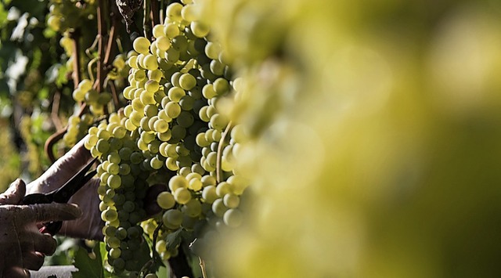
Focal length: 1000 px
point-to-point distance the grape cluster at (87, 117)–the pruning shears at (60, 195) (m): 0.24
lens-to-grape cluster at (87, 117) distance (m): 1.58
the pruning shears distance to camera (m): 1.37
